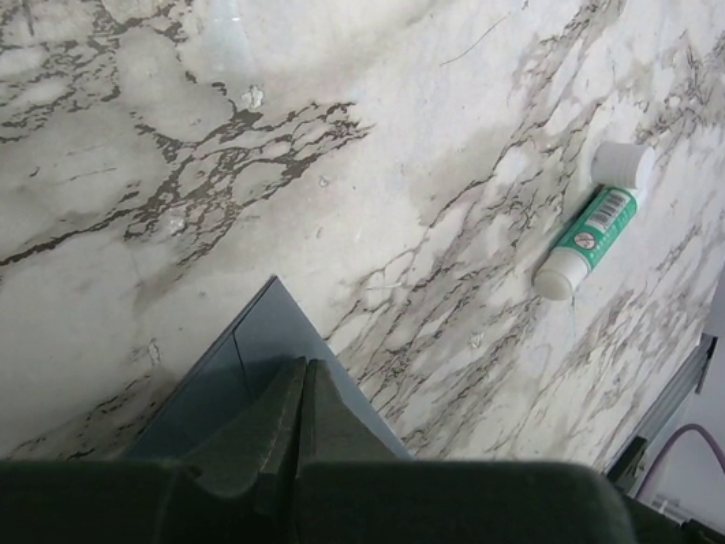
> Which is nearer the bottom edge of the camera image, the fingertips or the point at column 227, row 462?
The point at column 227, row 462
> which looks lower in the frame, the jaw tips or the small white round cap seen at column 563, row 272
The jaw tips
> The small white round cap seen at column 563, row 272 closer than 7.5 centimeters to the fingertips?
Nope
